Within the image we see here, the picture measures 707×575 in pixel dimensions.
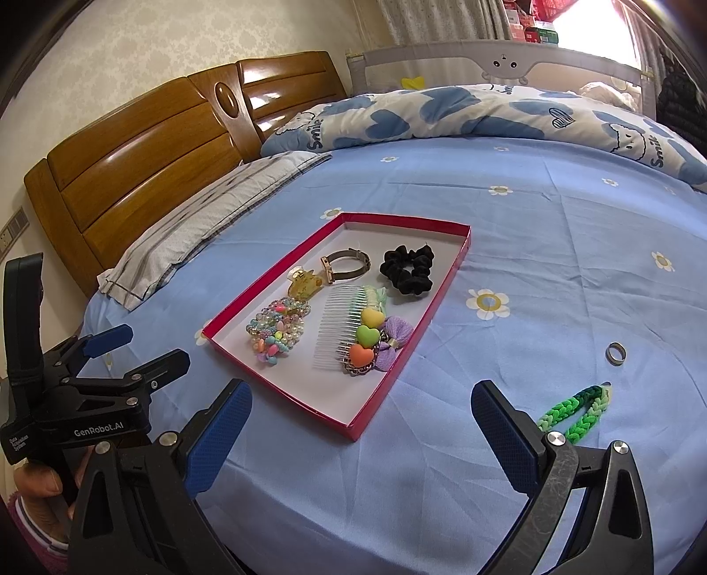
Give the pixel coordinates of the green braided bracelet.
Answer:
(575,409)

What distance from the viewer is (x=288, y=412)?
21.0 centimetres

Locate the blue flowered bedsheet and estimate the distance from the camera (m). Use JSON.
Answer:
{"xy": [552, 274], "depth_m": 0.259}

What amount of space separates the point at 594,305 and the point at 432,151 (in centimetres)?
61.3

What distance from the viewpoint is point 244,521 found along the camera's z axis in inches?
5.55

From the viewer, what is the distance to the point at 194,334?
1.034 ft

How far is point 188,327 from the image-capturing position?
12.95 inches

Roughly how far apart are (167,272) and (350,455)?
1.717ft

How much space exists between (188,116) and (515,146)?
1.16 meters

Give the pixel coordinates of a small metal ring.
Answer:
(615, 353)

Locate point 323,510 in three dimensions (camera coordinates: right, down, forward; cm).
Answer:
(-2.4, 13.9, 14.4)

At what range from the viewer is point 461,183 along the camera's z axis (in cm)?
47.2

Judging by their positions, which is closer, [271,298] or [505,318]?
[505,318]

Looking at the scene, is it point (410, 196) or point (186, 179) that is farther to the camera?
point (186, 179)

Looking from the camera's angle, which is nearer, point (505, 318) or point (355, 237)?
point (505, 318)

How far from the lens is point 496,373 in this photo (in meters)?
0.20

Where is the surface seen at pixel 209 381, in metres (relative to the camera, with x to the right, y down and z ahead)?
(-0.160, 0.082, 0.251)

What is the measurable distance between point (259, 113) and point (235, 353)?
121.5 centimetres

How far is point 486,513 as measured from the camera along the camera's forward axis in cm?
11.9

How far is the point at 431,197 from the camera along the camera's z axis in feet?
1.48
